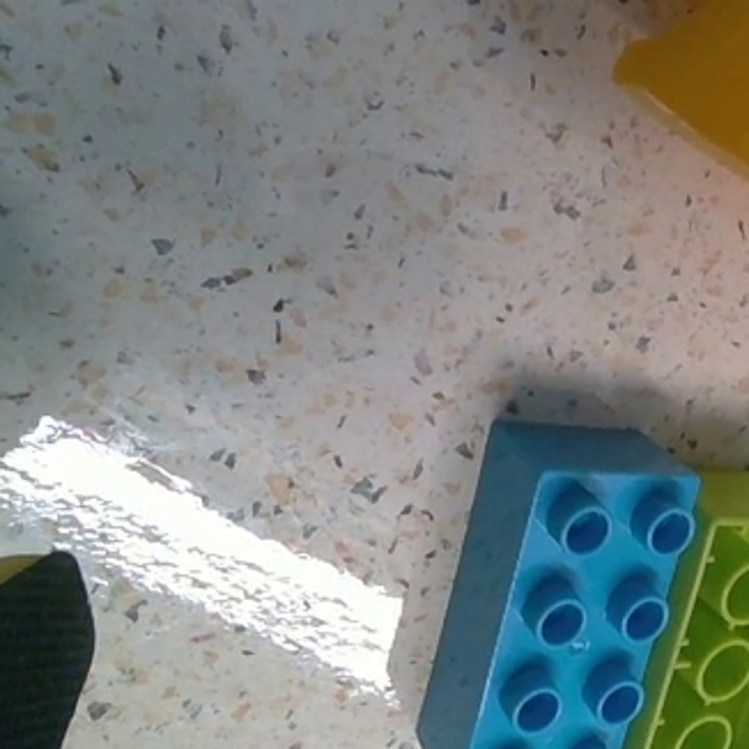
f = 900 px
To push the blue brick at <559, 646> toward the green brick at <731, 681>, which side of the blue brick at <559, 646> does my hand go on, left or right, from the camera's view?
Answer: left
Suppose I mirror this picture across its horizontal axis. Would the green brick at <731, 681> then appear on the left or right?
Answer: right
